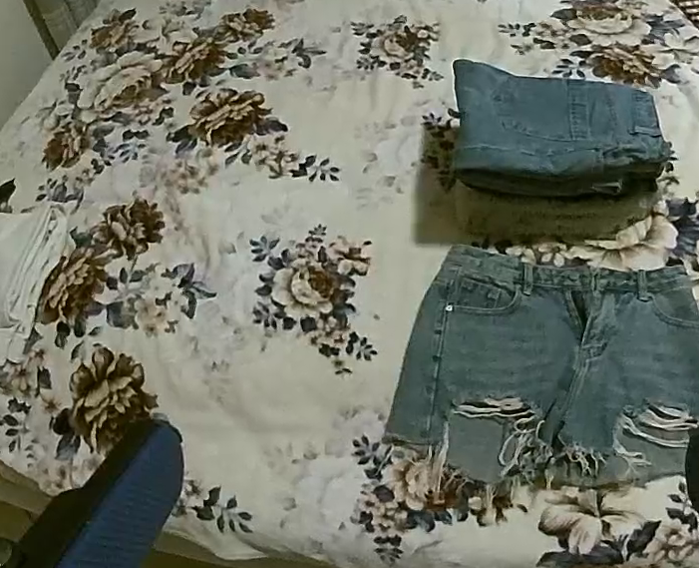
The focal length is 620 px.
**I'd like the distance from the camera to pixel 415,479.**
Approx. 83.5 cm

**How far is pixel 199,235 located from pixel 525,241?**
Approx. 57.4 cm

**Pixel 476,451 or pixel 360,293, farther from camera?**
Pixel 360,293

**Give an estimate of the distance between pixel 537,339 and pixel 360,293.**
Approx. 28.7 cm

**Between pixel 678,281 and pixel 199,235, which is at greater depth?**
Pixel 199,235

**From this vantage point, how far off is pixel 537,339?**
Approx. 88.3 cm

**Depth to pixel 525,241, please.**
Approx. 97.8 cm

